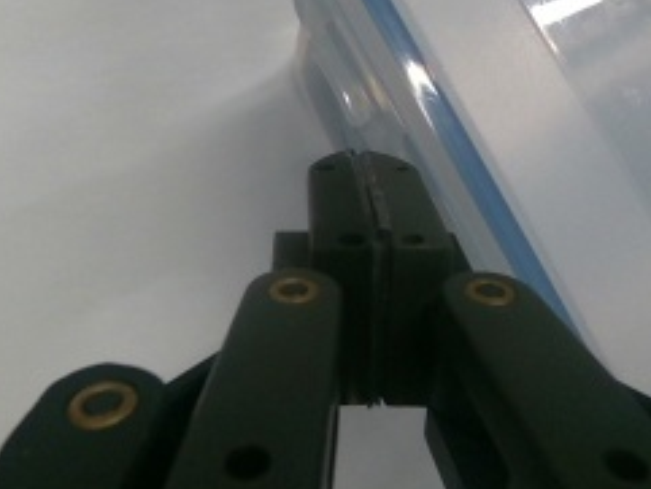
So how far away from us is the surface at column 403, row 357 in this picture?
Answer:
The camera is 8.9cm from the surface at column 403, row 357.
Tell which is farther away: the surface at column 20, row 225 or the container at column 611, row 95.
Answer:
Farther: the container at column 611, row 95
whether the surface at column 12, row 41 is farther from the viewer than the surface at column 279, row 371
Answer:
yes
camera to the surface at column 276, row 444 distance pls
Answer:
The camera is 5.6cm from the surface at column 276, row 444.
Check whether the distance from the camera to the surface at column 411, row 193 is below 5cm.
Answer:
no
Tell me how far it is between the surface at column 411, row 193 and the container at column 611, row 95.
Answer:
My estimate is 11.5cm.
